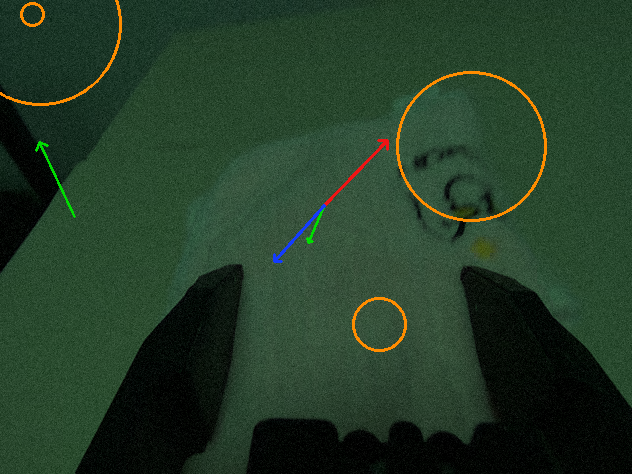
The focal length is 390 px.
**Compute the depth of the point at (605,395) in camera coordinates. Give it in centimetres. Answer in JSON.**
{"value_cm": 8.2}

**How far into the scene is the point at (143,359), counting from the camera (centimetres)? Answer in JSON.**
{"value_cm": 9.2}

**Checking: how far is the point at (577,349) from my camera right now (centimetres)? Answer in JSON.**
{"value_cm": 9.5}

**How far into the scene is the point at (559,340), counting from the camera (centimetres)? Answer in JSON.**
{"value_cm": 9.8}

